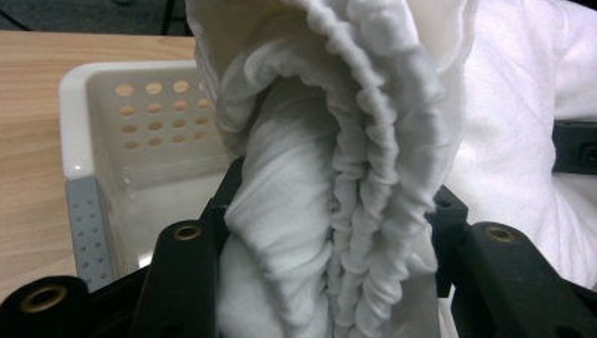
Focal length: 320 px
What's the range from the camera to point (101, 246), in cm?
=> The camera is 11.3 centimetres from point (101, 246).
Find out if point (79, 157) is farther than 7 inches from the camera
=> No
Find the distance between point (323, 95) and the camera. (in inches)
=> Somewhere near 3.0 inches.
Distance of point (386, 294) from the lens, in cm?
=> The depth is 6.9 centimetres.
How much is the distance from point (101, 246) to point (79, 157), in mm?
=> Straight line: 41 millimetres.
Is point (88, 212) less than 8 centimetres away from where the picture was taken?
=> No
